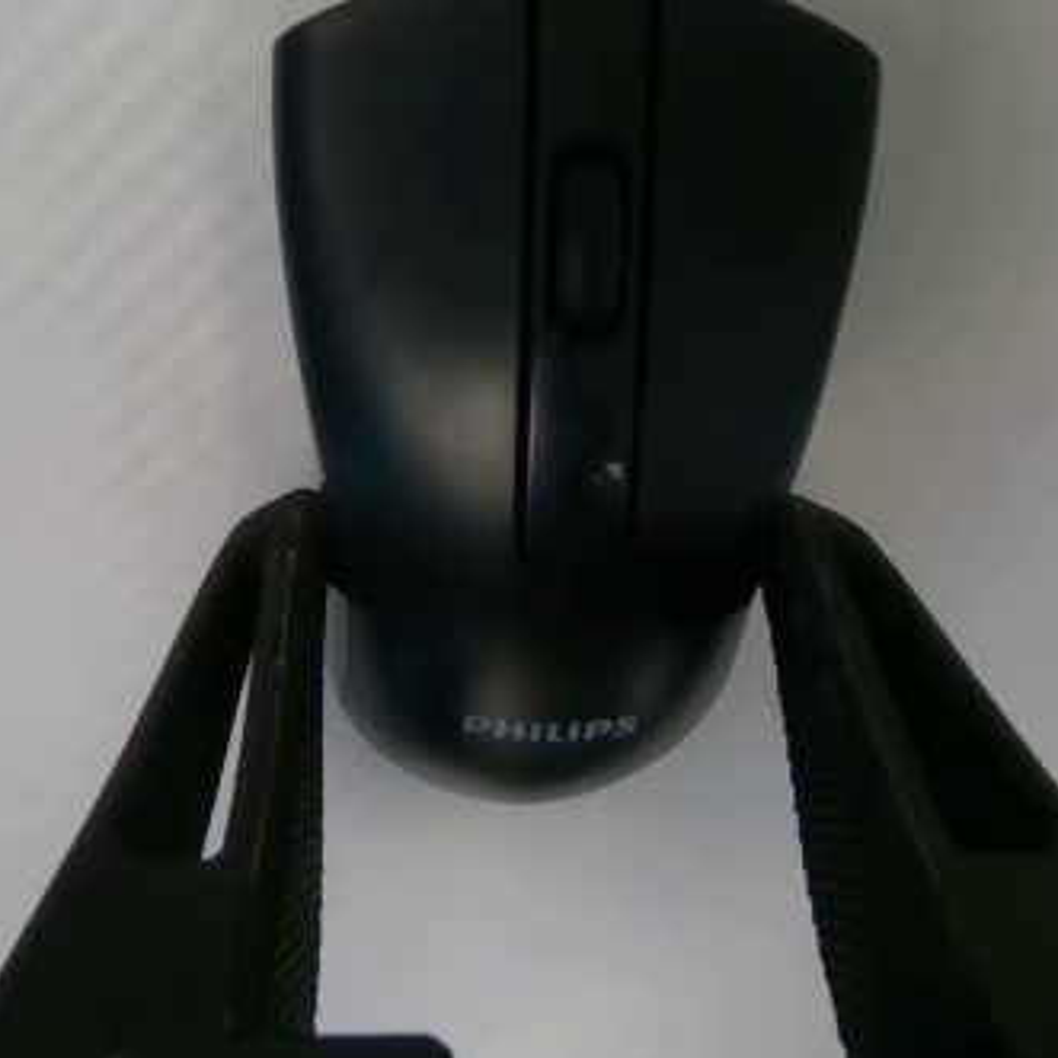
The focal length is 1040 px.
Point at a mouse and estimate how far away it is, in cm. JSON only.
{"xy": [576, 164], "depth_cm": 9.4}
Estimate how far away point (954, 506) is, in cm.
14.7
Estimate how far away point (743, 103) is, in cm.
9.5
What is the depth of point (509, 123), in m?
0.093
